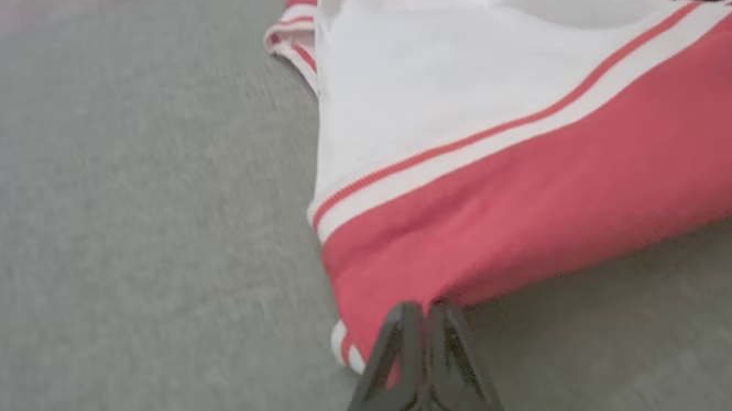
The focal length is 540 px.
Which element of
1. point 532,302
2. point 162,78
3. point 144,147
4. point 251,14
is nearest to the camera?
point 532,302

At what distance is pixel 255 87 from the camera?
21.4 cm

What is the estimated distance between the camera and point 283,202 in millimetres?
163

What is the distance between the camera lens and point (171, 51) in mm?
251

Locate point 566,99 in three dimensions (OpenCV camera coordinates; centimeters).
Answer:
(5.7, -3.0, 15.4)

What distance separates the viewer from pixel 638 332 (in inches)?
4.48

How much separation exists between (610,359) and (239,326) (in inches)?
3.42

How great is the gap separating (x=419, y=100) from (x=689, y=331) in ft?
0.326

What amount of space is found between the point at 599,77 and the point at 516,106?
0.086 ft

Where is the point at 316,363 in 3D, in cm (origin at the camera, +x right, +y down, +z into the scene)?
(-1.1, 3.6, 12.1)

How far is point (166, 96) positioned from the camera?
22.0cm

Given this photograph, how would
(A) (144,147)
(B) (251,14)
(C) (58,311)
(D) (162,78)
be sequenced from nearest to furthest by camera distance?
(C) (58,311) → (A) (144,147) → (D) (162,78) → (B) (251,14)

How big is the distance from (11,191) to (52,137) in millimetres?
30

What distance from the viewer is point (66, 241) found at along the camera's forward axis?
16.5 centimetres

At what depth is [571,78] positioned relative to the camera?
0.525ft

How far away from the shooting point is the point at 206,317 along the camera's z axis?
0.444 feet

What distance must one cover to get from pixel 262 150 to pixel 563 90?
0.096m

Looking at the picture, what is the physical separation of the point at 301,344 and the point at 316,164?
67mm

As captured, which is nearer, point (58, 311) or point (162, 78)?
point (58, 311)

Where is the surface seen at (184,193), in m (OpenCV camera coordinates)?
(-0.055, -0.003, 0.173)

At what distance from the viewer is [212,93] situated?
215mm

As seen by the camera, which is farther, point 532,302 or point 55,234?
point 55,234

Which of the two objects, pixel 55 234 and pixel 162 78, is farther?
pixel 162 78
